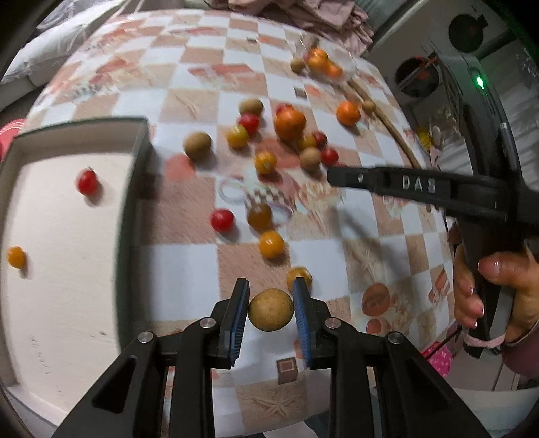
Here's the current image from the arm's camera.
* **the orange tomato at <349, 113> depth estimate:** 25.3 cm.
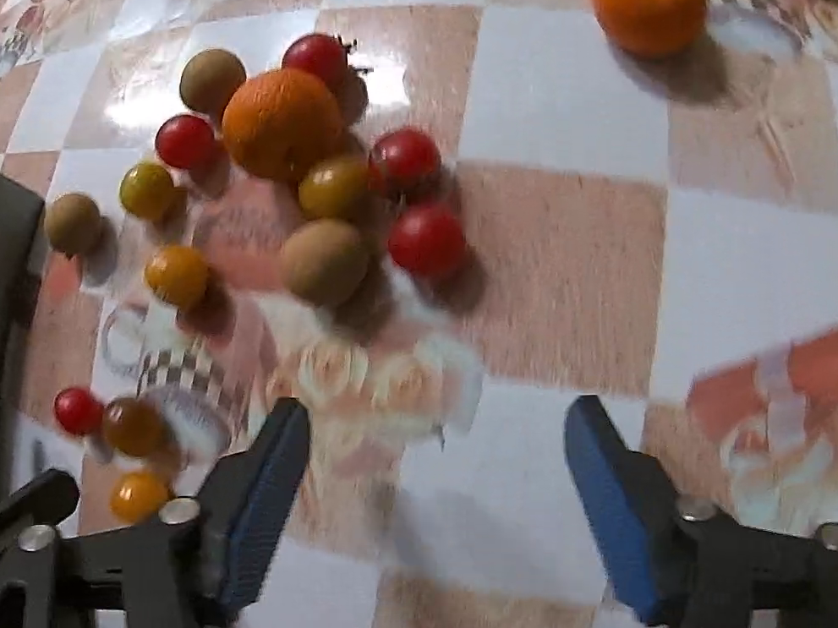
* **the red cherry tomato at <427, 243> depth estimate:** 13.8 cm.
